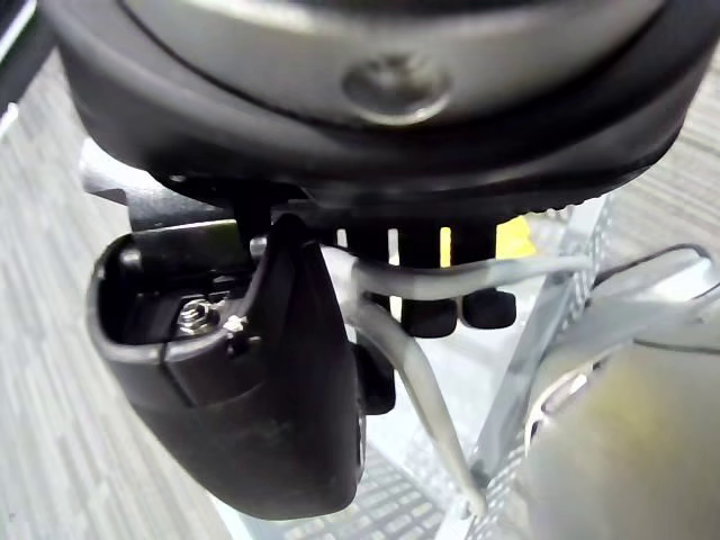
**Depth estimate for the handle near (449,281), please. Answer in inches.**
Around 4.0 in.

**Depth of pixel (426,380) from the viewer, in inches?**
Depth: 4.3 in.

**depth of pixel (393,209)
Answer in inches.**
2.8 in from the camera.

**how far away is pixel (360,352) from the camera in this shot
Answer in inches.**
4.3 in or so.

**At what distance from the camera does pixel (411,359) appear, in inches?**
4.1 in from the camera.

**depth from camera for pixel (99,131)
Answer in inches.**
Approximately 2.0 in.

